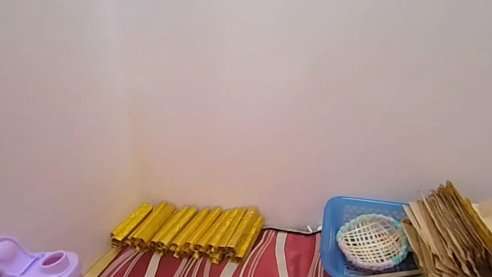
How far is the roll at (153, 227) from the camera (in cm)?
66.7
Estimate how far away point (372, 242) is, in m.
0.501
